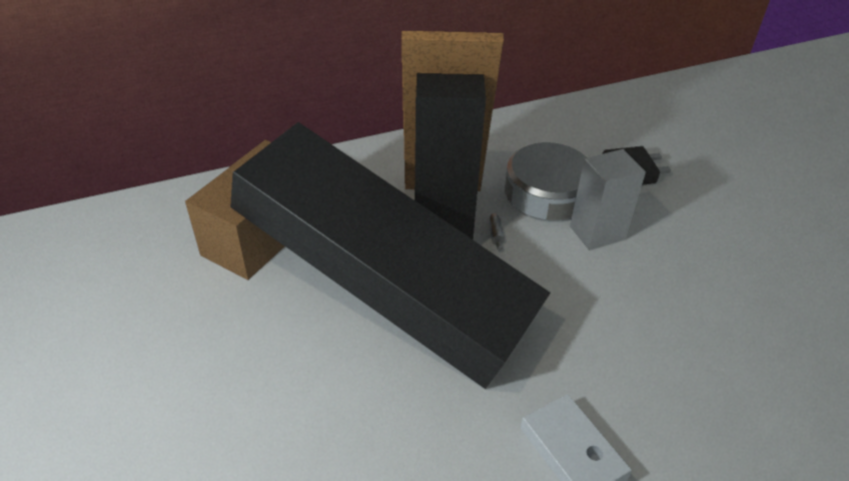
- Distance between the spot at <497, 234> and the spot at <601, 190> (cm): 10.1
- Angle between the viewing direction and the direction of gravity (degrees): 46
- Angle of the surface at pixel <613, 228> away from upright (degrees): 0
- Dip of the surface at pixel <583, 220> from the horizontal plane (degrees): 90
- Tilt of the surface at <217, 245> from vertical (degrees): 0
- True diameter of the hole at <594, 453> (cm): 1.2
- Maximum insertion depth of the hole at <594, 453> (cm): 1.0
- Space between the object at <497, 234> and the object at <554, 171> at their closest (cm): 2.3
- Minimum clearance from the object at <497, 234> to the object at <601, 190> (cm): 6.5
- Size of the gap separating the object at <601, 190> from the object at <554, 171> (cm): 0.7
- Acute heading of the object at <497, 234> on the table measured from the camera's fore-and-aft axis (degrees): 4
